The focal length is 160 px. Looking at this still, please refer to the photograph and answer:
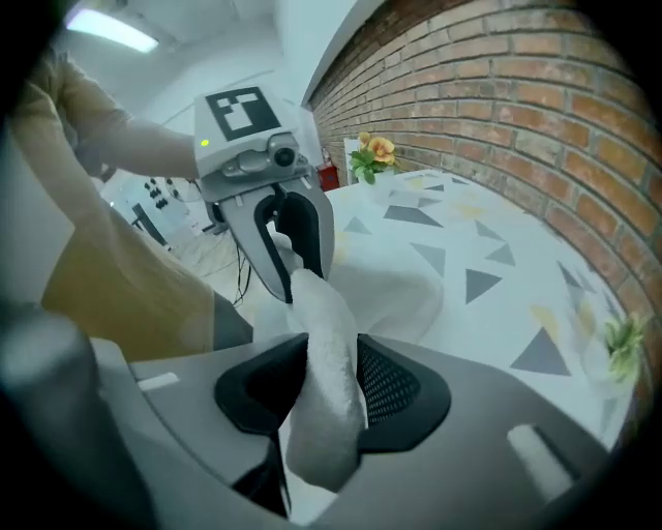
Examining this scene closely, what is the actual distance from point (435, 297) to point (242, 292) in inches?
55.18

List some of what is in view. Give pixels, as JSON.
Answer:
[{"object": "white towel", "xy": [329, 373]}]

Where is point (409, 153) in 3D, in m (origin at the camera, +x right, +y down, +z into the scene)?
(0.325, -0.457, 0.557)

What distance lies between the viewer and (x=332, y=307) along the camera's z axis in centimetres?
11.2

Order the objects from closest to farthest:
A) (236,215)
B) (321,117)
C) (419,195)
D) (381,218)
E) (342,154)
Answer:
(236,215), (381,218), (419,195), (342,154), (321,117)

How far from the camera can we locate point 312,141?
6.538ft

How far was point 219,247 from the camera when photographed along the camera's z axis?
189.8 cm

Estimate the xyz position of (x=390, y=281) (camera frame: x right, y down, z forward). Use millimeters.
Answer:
(72, 28, 190)

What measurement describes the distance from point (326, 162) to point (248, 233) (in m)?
2.135

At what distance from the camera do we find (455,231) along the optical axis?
0.228m

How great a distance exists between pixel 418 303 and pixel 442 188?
0.364m

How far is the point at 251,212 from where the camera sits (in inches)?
4.55

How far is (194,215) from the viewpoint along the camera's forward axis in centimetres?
218.1

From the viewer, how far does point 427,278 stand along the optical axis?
18.0 centimetres

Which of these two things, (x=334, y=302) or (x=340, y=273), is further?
(x=340, y=273)

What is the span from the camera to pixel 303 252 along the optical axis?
0.515ft

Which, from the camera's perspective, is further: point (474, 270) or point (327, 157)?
point (327, 157)

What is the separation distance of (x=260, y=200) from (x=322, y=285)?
89 millimetres
